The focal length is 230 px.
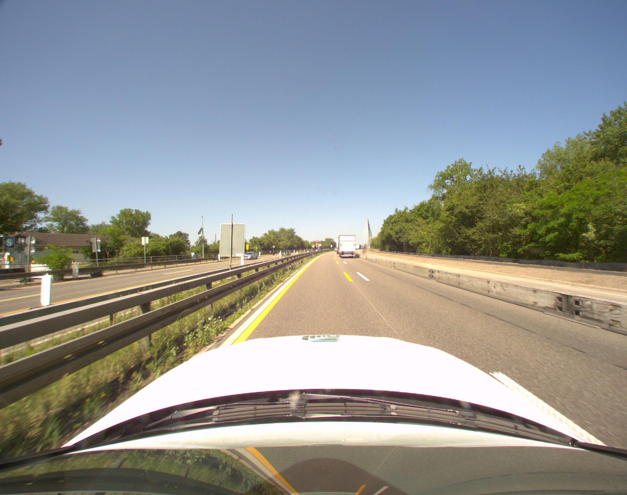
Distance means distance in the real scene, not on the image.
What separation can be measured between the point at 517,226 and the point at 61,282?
33351mm

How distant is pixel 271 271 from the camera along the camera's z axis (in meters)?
10.7

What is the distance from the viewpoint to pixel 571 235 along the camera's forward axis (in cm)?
1585

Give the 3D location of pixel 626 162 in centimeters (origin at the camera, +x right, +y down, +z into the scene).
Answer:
(2675, -718, 2033)

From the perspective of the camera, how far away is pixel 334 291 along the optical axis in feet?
26.2

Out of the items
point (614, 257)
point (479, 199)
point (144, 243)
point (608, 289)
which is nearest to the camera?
point (608, 289)

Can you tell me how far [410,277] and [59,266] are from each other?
73.5 ft

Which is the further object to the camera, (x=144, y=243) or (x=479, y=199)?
(x=144, y=243)

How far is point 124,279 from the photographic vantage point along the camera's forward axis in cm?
1640

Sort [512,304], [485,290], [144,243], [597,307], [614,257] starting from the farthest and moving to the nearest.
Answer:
[144,243], [614,257], [485,290], [512,304], [597,307]

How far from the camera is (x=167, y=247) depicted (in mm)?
32805

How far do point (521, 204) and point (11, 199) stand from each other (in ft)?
134

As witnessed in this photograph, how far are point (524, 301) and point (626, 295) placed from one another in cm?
412

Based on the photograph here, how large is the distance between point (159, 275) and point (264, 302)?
1651cm

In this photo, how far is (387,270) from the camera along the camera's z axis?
15249 mm

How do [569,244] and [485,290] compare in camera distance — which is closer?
[485,290]

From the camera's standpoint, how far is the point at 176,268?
25.3 metres

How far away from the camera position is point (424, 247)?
38.2 meters

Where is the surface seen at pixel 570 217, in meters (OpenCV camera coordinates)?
(15.40, -1.74, 14.29)

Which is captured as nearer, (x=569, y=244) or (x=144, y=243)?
(x=569, y=244)

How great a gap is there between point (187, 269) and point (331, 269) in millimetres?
15570

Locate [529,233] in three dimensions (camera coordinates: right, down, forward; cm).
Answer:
(1736, -99, 1921)

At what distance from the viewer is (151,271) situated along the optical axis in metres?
22.4
